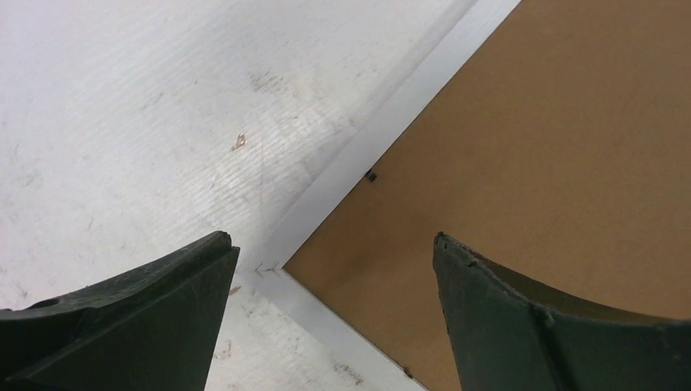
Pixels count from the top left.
1. What depth does the camera see the surface at column 463, row 44 at? Round it.
19 centimetres
2. Guess how far the surface at column 495, row 178 is from the lens. Round it.
20 centimetres
3. In this picture, how far from the camera is the surface at column 480, row 189? Round it.
20 centimetres
